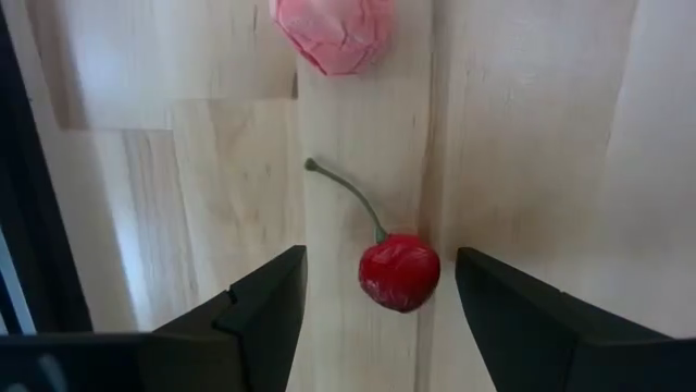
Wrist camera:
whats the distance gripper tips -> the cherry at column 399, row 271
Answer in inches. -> 0.3 inches
